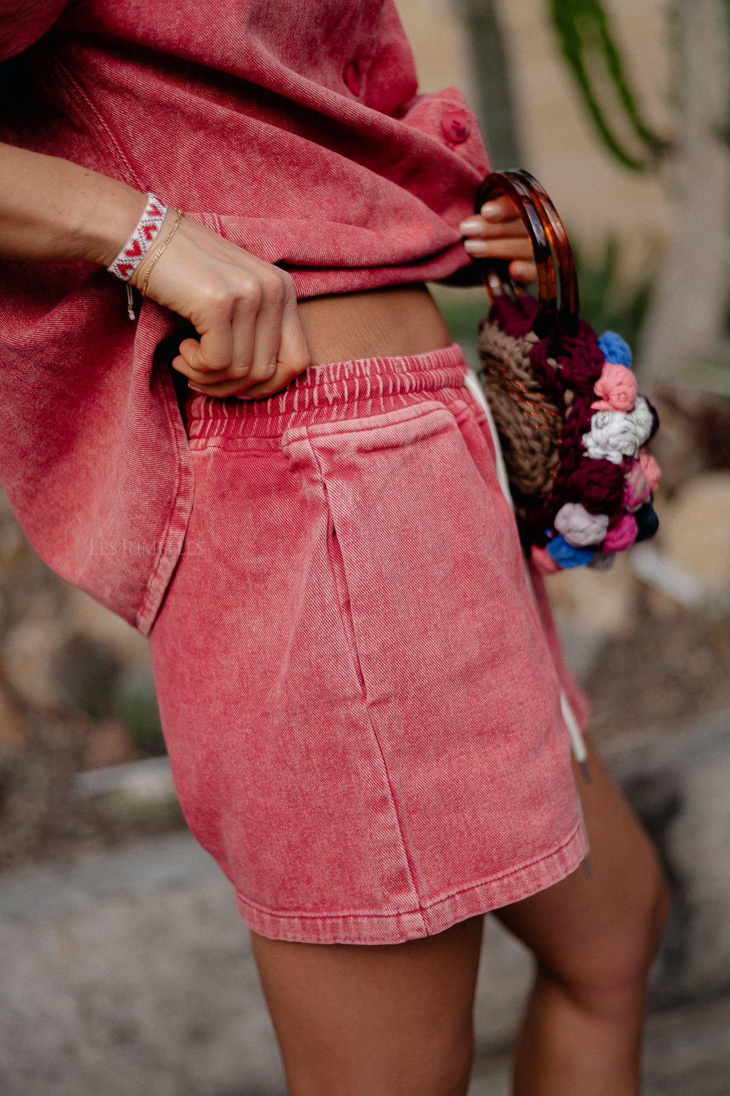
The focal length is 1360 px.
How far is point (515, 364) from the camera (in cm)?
92.6
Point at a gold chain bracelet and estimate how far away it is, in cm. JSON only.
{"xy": [160, 251], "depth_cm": 80.1}
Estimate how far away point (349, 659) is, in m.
0.81
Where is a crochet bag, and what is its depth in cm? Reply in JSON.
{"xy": [562, 401], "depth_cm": 91.0}
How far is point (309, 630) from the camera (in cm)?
80.9
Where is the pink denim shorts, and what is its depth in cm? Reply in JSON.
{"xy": [361, 661], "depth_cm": 80.9}
